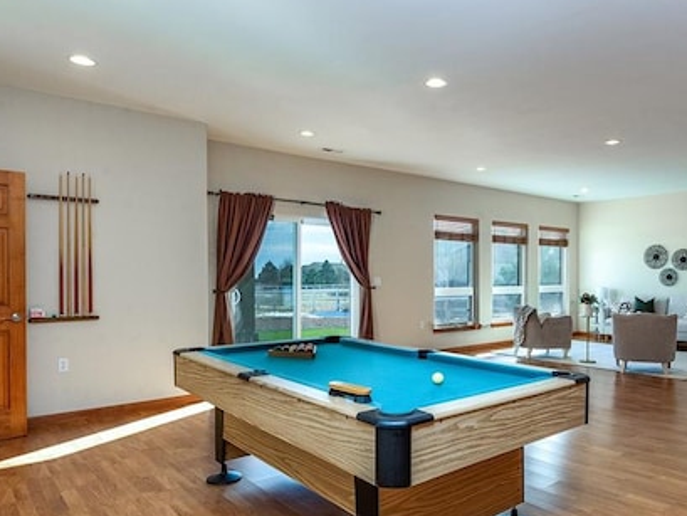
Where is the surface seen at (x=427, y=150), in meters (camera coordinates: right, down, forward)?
(1.00, -1.25, 6.09)

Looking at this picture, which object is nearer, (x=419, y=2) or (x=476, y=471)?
(x=476, y=471)

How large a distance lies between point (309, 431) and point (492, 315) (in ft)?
23.7

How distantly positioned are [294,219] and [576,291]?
6612 mm

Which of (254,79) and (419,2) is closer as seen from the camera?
(419,2)

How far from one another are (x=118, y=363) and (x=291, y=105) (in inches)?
108

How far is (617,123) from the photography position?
15.6 ft

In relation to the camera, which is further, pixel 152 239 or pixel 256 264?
pixel 256 264

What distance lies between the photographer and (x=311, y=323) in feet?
21.7

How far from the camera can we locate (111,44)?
11.8 feet

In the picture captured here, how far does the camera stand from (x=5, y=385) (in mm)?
4227

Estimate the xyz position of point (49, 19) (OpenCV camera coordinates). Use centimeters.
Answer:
(-165, -135, 330)

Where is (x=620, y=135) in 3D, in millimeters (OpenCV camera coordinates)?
(2879, -1272, 5154)

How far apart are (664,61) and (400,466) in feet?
10.7

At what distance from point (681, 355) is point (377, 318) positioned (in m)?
4.80

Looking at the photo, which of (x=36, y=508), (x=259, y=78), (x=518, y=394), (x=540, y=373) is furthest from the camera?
(x=259, y=78)

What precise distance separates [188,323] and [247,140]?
207 cm

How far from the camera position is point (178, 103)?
4757 mm

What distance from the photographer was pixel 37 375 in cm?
456

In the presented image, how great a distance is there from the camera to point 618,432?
3.85 m

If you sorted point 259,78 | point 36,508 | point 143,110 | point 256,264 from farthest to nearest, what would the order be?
point 256,264
point 143,110
point 259,78
point 36,508

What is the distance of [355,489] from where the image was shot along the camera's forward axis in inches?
83.1

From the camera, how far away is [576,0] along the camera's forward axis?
8.66ft
